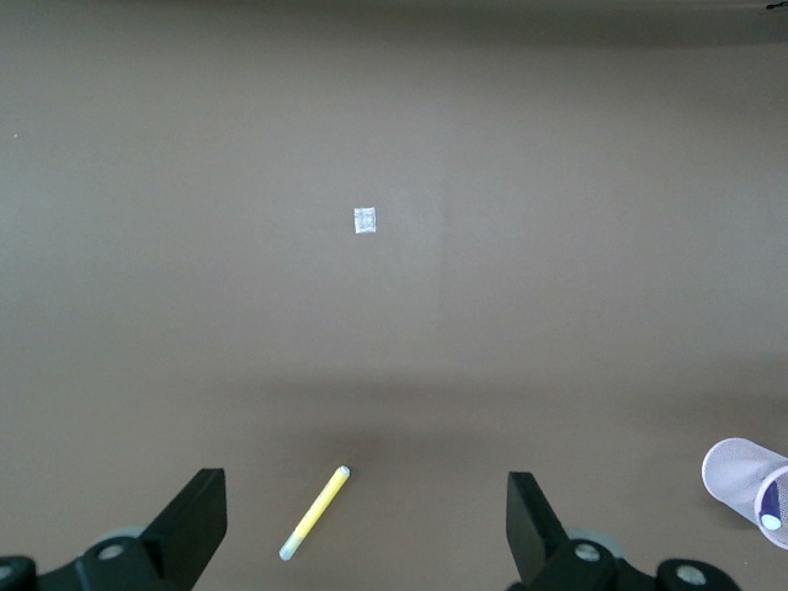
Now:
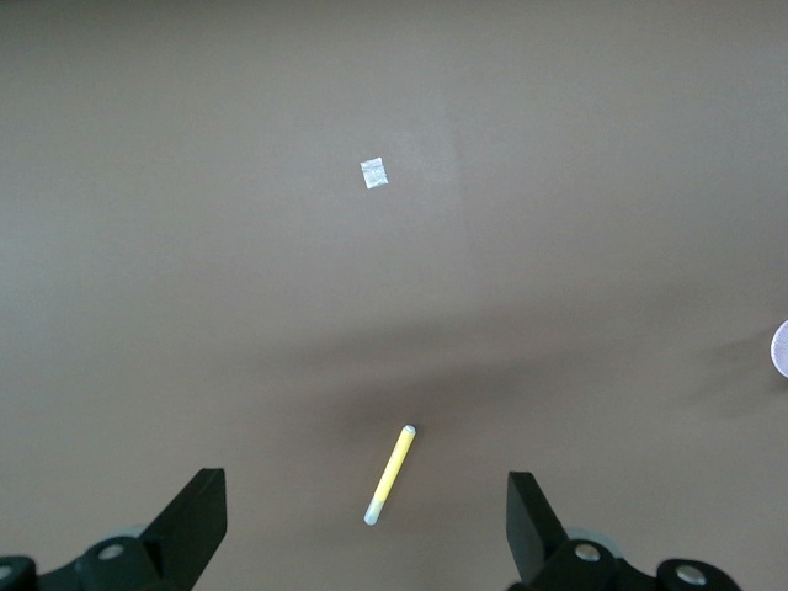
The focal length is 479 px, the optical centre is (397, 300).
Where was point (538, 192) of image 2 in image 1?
[512, 272]
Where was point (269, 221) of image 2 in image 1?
[256, 241]
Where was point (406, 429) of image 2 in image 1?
[341, 469]
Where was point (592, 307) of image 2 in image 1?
[542, 389]
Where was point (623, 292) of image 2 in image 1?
[573, 381]
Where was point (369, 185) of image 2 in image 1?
[358, 230]
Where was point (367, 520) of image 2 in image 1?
[282, 554]
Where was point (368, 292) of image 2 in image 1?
[334, 329]
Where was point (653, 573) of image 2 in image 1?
on the gripper
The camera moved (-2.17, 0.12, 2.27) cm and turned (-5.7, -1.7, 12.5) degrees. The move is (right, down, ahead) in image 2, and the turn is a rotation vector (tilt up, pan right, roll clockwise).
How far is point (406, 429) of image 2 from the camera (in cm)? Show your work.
In image 1: (341, 469)
Lens distortion: small
With the camera's turn undone = (341, 469) rotated by (5.7, 1.7, -12.5) degrees = (388, 423)
Parallax in x = 388 - 406 = -18 px
Pixels from centre = 388 - 397 = -9 px
Depth = (focal length * move right - pixels from centre * move ahead) / parallax = (479 * (-2.17) - (-9) * 2.27) / (-18) = (-1039.43 - (-20.43)) / (-18) = -1019 / (-18) = 56.6 cm
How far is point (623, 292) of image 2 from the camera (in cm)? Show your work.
In image 1: (573, 381)
Lens distortion: small
With the camera's turn undone = (573, 381) rotated by (5.7, 1.7, -12.5) degrees = (596, 292)
Parallax in x = 596 - 623 = -27 px
Pixels from centre = 596 - 397 = 199 px
Depth = (focal length * move right - pixels from centre * move ahead) / parallax = (479 * (-2.17) - 199 * 2.27) / (-27) = (-1039.43 - 451.73) / (-27) = -1491.16 / (-27) = 55.2 cm
